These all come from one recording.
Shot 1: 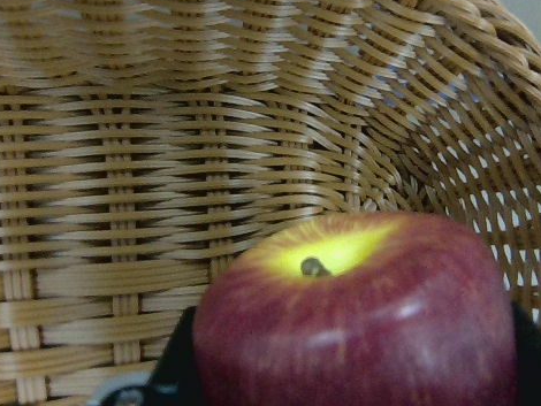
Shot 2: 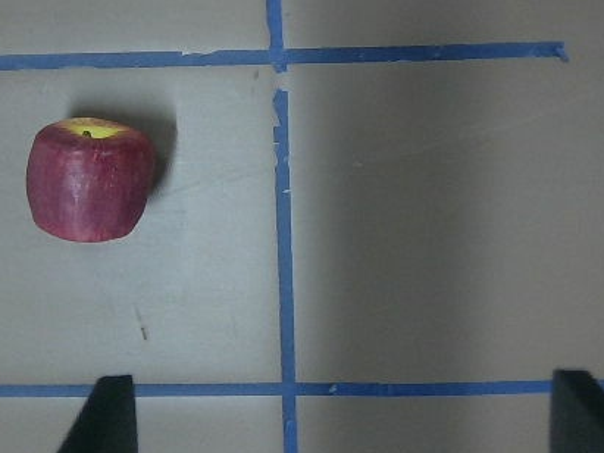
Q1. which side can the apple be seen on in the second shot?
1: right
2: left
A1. 2: left

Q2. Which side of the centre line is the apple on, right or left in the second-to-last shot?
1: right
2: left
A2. 1: right

